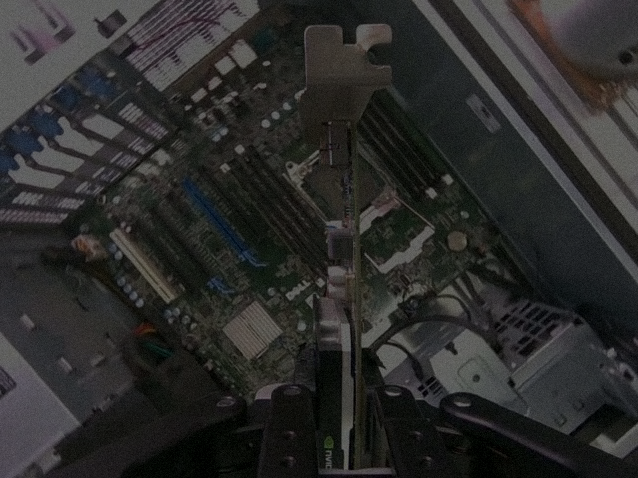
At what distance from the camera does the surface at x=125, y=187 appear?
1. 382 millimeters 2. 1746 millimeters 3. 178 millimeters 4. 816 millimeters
1
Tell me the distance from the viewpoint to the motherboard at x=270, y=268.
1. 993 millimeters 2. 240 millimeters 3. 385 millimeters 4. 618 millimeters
3
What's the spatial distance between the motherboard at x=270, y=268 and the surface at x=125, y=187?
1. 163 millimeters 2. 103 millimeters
1
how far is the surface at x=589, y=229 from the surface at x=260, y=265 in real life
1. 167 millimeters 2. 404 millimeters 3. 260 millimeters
3
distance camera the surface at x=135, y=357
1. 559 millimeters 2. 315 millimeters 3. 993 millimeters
2
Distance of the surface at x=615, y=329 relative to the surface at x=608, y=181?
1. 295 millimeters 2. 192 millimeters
2
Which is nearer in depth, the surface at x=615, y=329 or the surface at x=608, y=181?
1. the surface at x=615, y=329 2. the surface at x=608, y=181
1
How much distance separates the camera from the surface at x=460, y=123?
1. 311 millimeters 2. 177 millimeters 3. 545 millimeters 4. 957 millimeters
1
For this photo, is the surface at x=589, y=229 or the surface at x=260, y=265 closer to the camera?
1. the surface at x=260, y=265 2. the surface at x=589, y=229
2
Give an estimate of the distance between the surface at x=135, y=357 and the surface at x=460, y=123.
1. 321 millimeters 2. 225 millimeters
1
